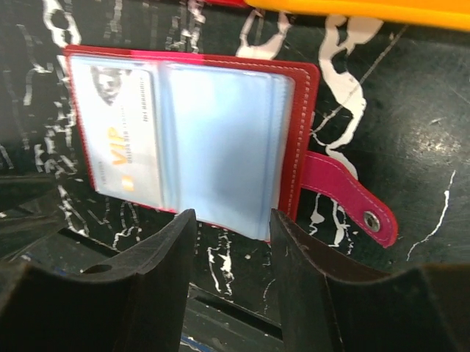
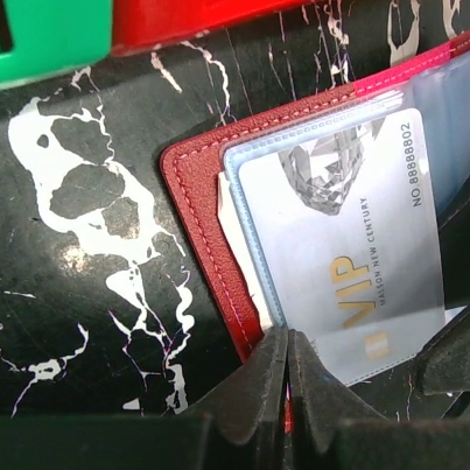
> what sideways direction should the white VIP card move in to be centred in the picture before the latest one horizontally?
right
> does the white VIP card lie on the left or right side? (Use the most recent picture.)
right
